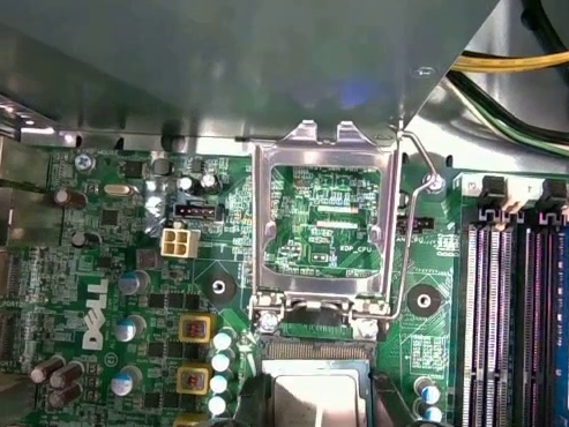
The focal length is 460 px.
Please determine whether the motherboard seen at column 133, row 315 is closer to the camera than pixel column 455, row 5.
no
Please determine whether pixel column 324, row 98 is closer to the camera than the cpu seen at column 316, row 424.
yes
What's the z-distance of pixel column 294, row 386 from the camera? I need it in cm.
Close to 15.6 centimeters.
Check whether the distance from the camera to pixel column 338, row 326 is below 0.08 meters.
no
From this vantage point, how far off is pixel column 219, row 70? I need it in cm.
11.5 centimeters, roughly.
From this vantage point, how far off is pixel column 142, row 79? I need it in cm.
12.4 centimeters from the camera.
